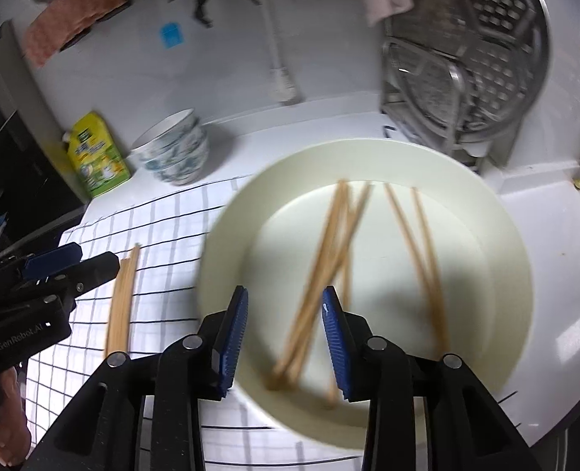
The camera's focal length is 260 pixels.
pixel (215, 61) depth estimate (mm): 344
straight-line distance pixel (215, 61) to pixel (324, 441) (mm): 495
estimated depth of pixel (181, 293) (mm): 272
